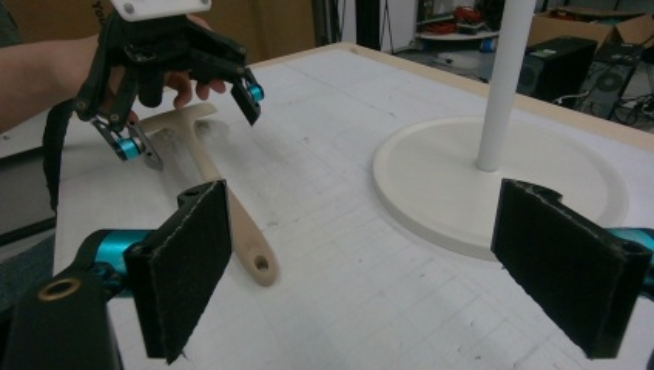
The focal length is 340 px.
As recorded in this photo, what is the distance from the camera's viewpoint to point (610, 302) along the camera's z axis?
0.063m

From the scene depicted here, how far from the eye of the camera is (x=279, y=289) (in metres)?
0.229

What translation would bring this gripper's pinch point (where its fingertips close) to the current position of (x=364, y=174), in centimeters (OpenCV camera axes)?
(2.8, -1.6, 21.8)

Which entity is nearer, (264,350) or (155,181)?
(264,350)

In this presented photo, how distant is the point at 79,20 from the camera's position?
4.914 feet

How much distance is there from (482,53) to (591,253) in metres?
3.030

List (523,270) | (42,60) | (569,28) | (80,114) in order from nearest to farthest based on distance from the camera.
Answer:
(523,270) < (80,114) < (42,60) < (569,28)

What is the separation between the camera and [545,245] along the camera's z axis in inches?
3.14

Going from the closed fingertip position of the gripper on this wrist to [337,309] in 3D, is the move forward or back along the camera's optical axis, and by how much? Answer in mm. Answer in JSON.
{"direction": "forward", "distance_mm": 101}

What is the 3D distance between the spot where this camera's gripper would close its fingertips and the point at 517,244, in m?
0.049

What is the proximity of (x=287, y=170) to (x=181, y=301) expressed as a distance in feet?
0.919

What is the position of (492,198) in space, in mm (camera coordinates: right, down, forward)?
(134, 11, 270)

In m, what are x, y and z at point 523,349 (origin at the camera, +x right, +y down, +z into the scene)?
(0.109, 0.091, 0.184)

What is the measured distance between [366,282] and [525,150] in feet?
0.700

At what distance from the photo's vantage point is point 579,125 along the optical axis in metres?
0.377

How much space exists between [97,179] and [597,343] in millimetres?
428

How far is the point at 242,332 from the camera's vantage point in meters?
0.206

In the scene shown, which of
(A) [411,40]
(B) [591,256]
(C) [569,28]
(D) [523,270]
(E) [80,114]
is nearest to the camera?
(B) [591,256]

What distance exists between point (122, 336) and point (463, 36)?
2.999m

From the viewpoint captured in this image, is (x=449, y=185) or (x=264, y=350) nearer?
(x=264, y=350)

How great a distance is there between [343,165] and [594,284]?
0.933 ft

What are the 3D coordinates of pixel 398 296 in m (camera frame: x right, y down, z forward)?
(0.047, 0.073, 0.218)

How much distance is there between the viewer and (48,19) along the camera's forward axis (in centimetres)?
143.9

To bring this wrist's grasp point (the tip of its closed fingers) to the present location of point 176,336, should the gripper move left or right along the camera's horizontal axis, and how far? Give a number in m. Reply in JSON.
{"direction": "left", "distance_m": 0.040}

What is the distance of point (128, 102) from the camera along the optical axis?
25.7 centimetres

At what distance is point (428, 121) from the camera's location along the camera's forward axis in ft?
1.272

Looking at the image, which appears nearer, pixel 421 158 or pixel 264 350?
pixel 264 350
